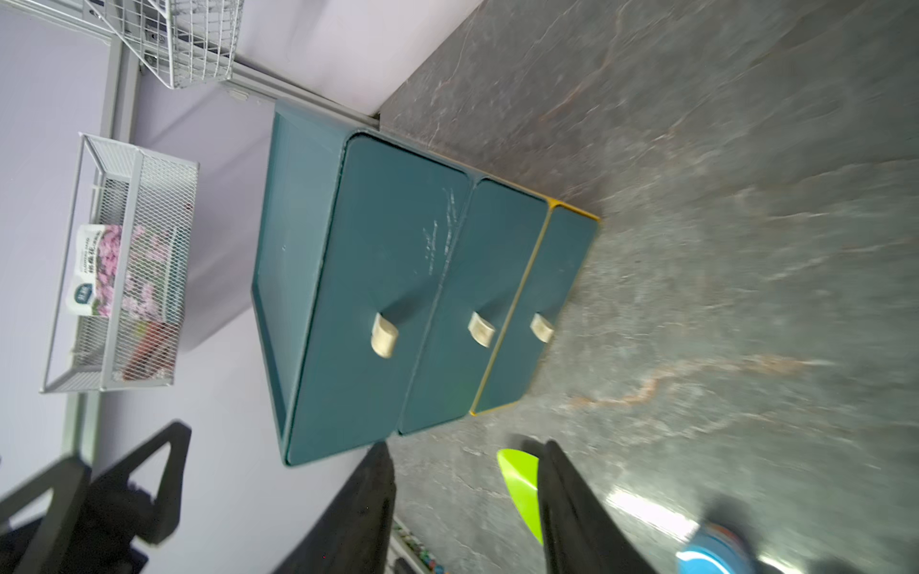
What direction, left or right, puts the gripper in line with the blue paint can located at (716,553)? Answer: right
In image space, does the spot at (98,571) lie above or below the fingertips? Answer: below
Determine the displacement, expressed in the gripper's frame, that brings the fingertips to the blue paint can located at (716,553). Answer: right 0.148 m, down 0.131 m, forward 0.041 m
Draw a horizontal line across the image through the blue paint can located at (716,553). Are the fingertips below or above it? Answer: above
